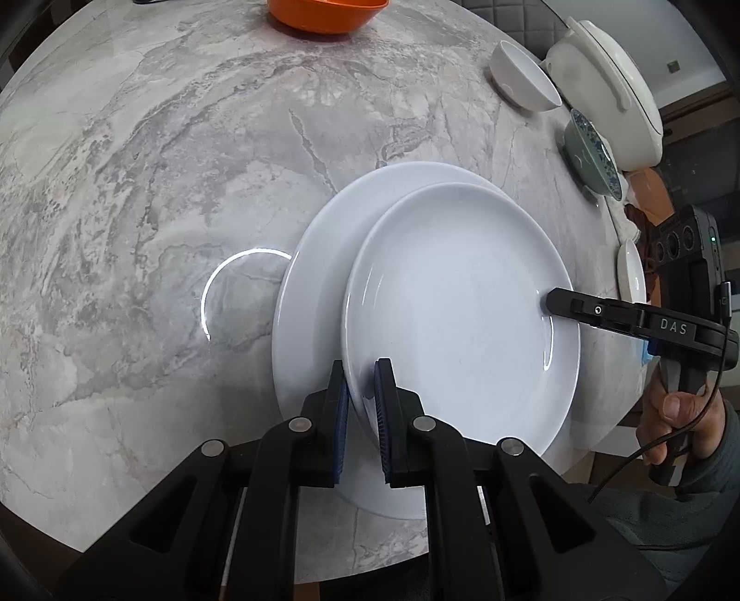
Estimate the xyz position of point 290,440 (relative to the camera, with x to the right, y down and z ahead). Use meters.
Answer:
(-0.019, 0.039, 0.071)

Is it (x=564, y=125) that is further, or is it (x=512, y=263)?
(x=564, y=125)

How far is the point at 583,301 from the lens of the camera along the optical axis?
15.1 cm

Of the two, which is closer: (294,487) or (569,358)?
(294,487)

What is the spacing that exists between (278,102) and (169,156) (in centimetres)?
7.9

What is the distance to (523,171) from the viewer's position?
9.38 inches

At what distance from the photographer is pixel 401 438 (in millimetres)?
76

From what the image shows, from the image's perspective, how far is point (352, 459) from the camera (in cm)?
12.6

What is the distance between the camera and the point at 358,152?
0.17 m

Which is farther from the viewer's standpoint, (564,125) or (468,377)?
(564,125)

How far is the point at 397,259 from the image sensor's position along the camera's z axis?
0.472 ft

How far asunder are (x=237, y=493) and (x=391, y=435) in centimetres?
4.8

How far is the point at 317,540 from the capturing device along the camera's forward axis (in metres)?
0.13

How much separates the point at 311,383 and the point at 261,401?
1.32 inches

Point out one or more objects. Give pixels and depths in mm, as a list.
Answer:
- shiny tabletop (138, 184): 116 mm
- top plate (462, 315): 160 mm

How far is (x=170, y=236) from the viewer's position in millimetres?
123

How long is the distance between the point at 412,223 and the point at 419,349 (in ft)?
0.22

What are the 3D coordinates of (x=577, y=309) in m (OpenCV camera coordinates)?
(0.147, 0.006, 0.154)
